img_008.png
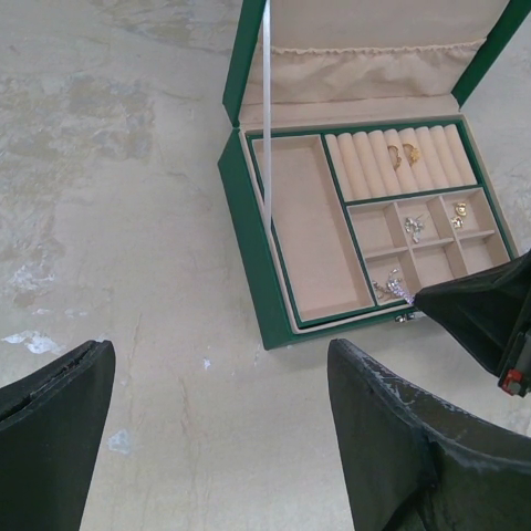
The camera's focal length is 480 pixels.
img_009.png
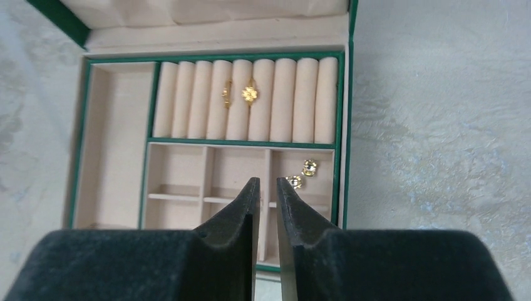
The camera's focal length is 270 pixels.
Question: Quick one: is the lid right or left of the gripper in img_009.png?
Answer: left

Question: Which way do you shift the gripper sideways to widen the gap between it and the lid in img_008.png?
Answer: left

